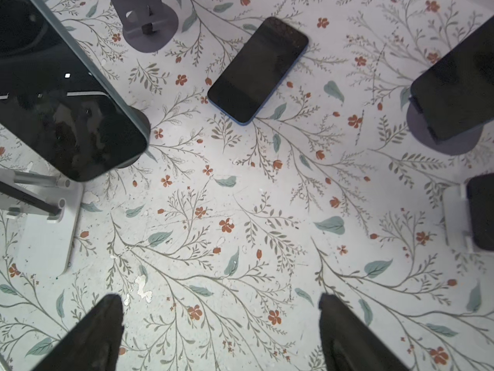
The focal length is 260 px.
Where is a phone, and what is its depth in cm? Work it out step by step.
Pixel: (253, 75)
Edges: (224, 112), (291, 26)
Size in pixels = √((291 − 224)² + (112 − 26)²) = 109 px
Real size ≈ 14.5 cm
Distance from the camera = focal length × real size / size in pixels = 260 × 14.5 / 109 = 34.6 cm
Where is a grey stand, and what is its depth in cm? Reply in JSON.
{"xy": [150, 20], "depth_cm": 35.1}
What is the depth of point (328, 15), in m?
0.369
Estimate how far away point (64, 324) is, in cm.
30.6
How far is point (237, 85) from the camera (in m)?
0.347
